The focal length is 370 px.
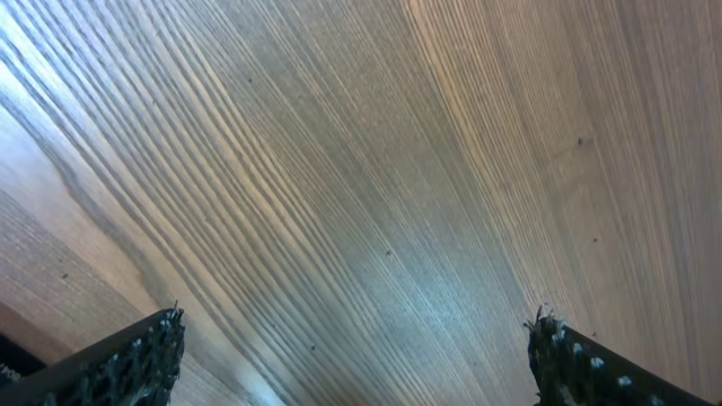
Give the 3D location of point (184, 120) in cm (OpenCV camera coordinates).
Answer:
(-11.2, -5.3, 23.1)

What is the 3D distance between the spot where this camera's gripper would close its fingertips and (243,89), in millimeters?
187

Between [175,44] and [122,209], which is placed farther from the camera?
[122,209]

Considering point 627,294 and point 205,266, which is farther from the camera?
point 627,294

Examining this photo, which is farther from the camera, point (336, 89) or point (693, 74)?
point (693, 74)

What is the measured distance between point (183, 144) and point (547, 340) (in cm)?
23.0

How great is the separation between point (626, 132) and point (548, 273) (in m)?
0.14

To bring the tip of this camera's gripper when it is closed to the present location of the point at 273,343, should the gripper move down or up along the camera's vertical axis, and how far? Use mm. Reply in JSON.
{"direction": "down", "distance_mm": 83}

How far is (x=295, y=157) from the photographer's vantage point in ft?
0.83

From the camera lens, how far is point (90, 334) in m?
0.27

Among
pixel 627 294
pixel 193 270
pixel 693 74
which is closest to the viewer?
pixel 193 270

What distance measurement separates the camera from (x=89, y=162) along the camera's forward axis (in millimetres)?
229

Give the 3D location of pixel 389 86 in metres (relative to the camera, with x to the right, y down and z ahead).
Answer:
(0.019, -0.080, 0.248)

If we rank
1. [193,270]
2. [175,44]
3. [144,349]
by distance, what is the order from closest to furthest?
1. [144,349]
2. [175,44]
3. [193,270]

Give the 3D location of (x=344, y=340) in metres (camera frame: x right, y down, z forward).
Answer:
(-0.015, 0.119, 0.321)

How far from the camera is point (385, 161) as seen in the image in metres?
0.27

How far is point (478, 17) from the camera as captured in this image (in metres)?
0.24

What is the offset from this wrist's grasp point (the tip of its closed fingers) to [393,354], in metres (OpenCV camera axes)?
(0.030, 0.106, 0.243)

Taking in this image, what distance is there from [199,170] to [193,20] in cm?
9.1

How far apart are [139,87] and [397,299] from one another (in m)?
0.24

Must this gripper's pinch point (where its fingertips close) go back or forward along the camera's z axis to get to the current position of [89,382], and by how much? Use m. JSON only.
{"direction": "back", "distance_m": 0.031}

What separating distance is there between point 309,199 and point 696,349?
0.50 meters

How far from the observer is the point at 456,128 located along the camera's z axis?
26.9cm

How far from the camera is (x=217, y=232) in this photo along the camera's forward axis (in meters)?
0.26

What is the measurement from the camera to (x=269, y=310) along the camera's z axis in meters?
0.29

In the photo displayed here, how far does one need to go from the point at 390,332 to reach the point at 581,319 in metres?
0.20

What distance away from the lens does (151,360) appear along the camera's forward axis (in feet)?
0.27
